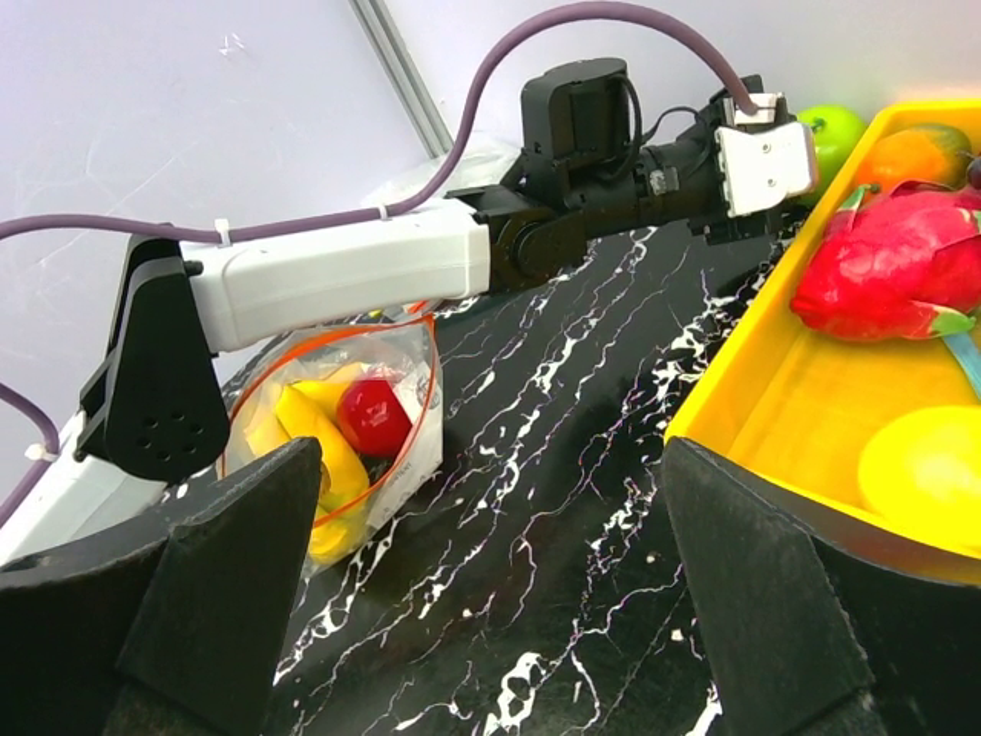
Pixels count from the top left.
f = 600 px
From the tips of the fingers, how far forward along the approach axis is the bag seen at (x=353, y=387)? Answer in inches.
Approximately 9.2 in.
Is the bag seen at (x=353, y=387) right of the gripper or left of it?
Left.
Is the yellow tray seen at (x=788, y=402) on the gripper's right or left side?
Right.
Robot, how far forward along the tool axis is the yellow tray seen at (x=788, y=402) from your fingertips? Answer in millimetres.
Approximately 165 mm.
